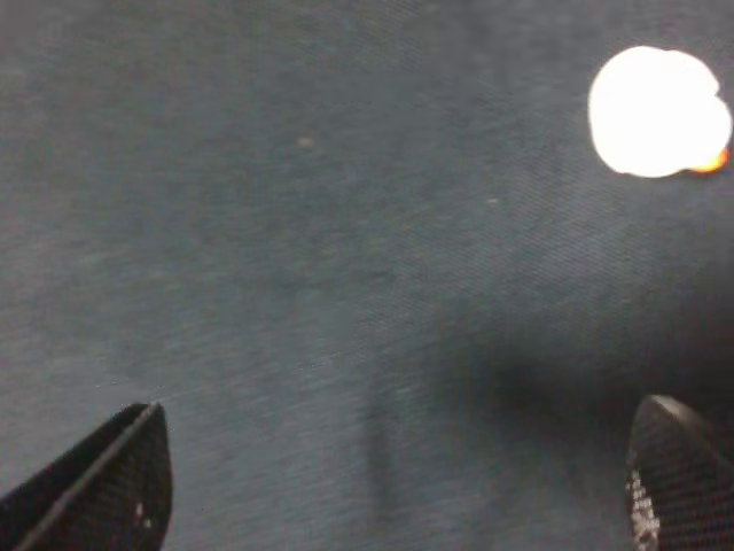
The distance between the camera and pixel (79, 175) comes out to 29.4 centimeters.
By my estimate, pixel (712, 257) is 28.8 centimeters from the camera.
The image puts pixel (516, 249) at a depth of 29.0 centimeters.
In camera coordinates, pixel (388, 111) has a depth of 28.5 centimeters.
By my estimate, pixel (216, 255) is 29.6 centimeters from the camera.
The range from the camera to pixel (617, 243) is 28.8 centimeters.
Pixel (120, 241) lies at roughly 29.7 centimeters from the camera.
The distance from pixel (712, 257) to pixel (120, 241) is 24.5 centimeters.
